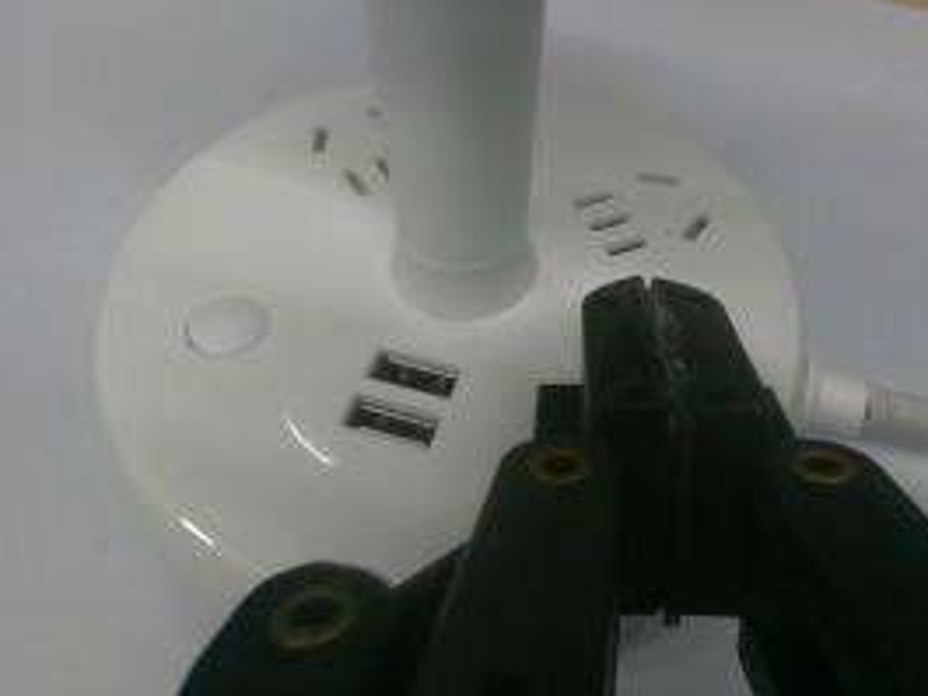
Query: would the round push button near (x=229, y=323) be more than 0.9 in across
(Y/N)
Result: N.
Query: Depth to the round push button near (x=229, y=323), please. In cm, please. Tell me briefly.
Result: The round push button near (x=229, y=323) lies at roughly 11.8 cm from the camera.
